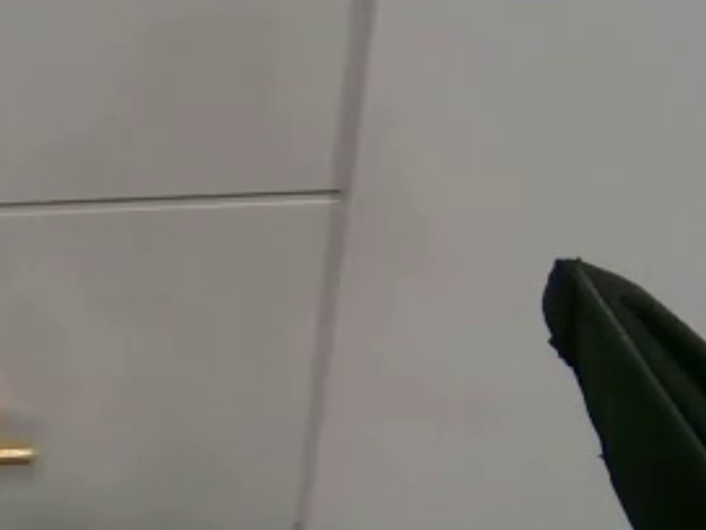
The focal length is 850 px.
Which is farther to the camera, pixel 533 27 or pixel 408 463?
pixel 408 463

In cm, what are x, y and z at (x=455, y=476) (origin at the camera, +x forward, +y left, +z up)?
(51.4, -5.7, -12.4)

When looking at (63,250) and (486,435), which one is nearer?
(63,250)

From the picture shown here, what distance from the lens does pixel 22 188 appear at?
31.0 cm

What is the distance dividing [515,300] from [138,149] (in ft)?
0.642

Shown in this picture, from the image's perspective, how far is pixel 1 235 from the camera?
0.321 metres

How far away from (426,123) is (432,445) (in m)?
0.215

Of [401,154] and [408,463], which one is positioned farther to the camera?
[408,463]

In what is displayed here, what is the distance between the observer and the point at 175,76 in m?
0.297

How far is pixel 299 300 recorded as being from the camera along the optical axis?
0.385 metres

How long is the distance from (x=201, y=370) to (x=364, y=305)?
8.4 cm

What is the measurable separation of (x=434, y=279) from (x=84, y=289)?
0.156m

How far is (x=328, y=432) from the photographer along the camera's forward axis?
18.07 inches

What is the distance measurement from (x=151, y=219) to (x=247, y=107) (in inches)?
2.41

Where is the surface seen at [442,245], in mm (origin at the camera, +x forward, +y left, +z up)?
(383, -36, 8)

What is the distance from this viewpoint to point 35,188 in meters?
0.311

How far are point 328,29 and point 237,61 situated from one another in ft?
0.107

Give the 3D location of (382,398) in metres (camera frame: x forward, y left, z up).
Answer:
(0.449, -0.014, -0.069)

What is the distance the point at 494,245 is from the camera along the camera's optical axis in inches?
15.34

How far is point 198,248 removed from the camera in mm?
350

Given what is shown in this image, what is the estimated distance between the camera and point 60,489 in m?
0.445
